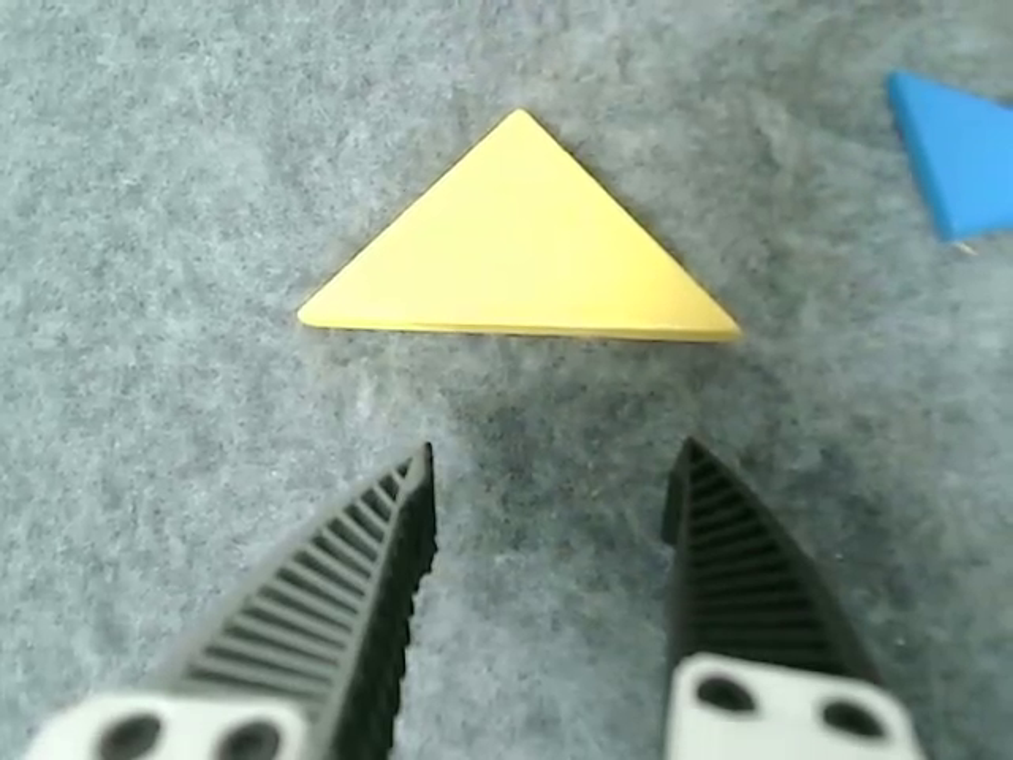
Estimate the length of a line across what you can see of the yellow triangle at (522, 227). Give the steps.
Real span ≈ 4.4 cm
Endpoints: (518, 332), (527, 111)
Span in the image = sqrt((527 - 518)^2 + (332 - 111)^2) = 221 px
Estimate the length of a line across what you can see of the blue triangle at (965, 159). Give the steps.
Real span ≈ 2.5 cm
Endpoints: (945, 87), (986, 231)
Span in the image = sqrt((986 - 945)^2 + (231 - 87)^2) = 150 px
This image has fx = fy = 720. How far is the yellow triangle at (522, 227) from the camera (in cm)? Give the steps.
Depth = focal length * real span / span in the image = 720 * 4.4 / 221 = 14.3 cm
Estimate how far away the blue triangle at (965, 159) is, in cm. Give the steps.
Depth = focal length * real span / span in the image = 720 * 2.5 / 150 = 12.0 cm
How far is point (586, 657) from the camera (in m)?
0.13
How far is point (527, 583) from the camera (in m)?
0.13
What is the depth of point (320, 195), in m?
0.15
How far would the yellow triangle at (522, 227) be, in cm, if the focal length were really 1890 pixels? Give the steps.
Depth = focal length * real span / span in the image = 1890 * 4.4 / 221 = 37.6 cm
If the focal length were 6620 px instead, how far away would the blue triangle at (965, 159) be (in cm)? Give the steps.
Depth = focal length * real span / span in the image = 6620 * 2.5 / 150 = 110.3 cm
